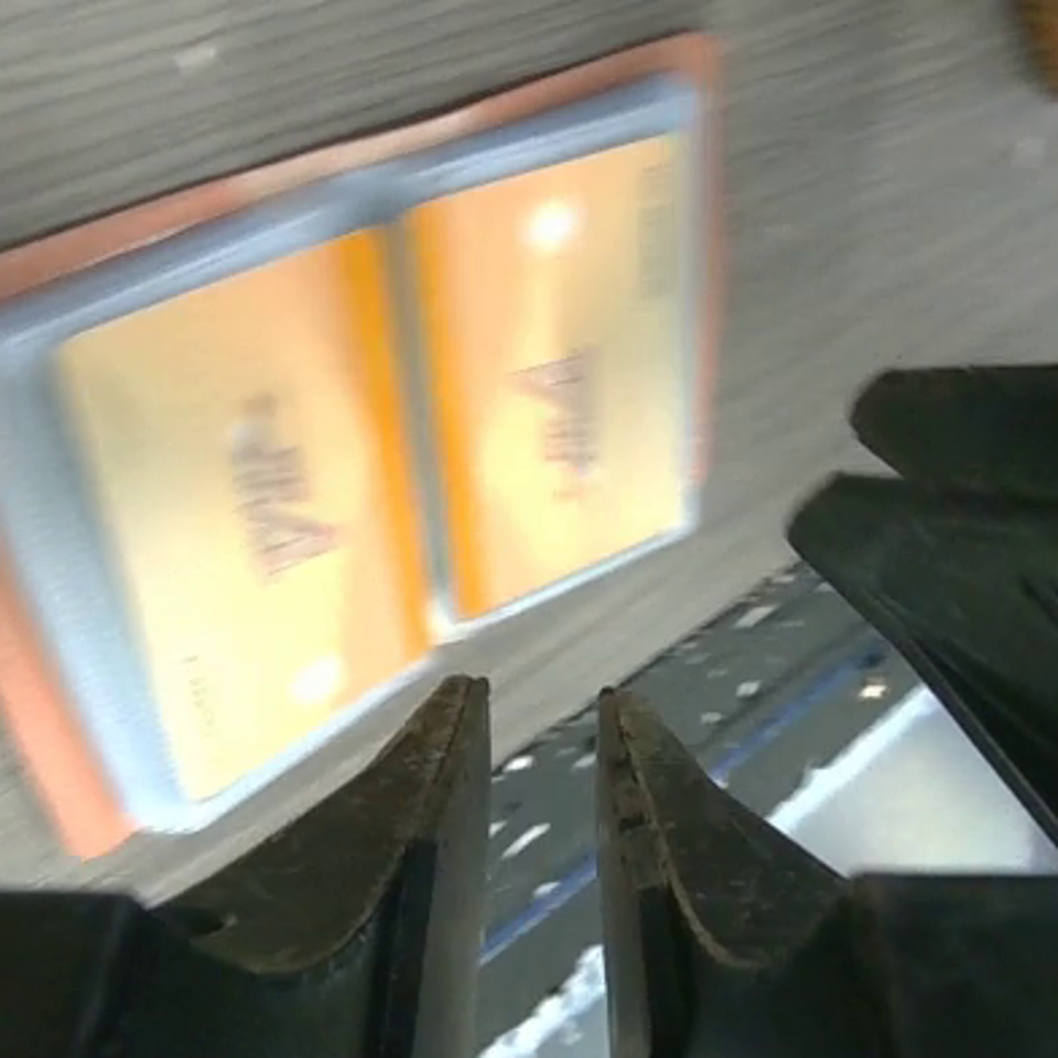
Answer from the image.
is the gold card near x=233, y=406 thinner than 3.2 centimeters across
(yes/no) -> No.
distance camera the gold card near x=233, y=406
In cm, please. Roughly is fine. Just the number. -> 17
